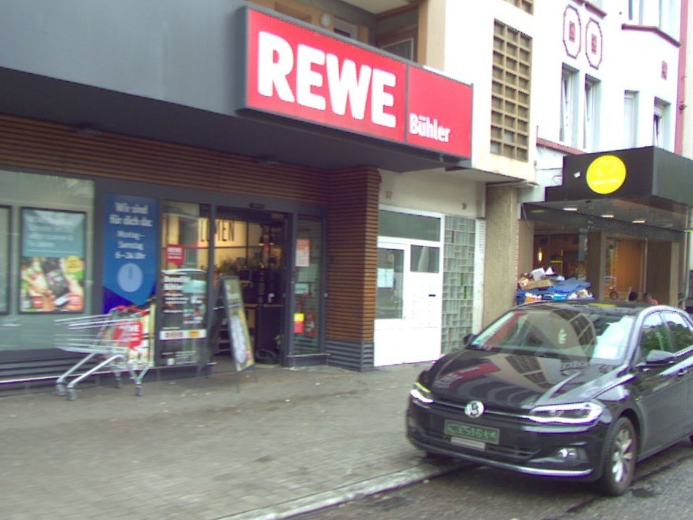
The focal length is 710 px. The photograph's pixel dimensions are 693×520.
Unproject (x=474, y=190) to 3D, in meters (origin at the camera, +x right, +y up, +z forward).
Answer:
(2.39, 1.28, 14.48)

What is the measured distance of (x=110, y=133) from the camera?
876cm

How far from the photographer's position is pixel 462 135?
444 inches

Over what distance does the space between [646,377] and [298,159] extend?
20.6 ft

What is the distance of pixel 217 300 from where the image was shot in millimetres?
9020

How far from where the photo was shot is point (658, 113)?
66.3 ft

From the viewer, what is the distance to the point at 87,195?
8.58 m

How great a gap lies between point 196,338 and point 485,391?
5.45 metres

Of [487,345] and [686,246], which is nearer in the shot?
[487,345]

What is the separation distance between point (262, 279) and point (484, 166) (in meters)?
4.28

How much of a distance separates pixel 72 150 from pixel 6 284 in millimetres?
1787

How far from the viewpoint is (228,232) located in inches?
536

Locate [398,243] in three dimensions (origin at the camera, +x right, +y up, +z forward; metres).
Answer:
(0.84, 0.27, 12.51)

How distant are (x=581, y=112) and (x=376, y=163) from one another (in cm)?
707

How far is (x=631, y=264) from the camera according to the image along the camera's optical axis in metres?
22.8

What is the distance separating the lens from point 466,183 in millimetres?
14218

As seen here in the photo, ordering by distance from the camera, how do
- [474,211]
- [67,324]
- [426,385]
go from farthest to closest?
[474,211]
[67,324]
[426,385]

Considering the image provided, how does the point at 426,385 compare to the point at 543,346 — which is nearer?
the point at 426,385

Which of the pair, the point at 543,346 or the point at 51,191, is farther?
the point at 51,191

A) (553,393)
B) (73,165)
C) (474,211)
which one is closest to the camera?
(553,393)

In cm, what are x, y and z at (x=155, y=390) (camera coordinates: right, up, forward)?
(-239, -158, 864)

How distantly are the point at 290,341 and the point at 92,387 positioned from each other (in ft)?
12.3

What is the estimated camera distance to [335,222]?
12.0 metres
